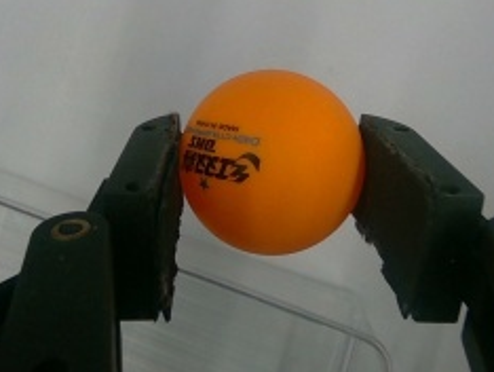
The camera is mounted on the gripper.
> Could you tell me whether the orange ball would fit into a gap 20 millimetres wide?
Nope
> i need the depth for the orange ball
75 millimetres
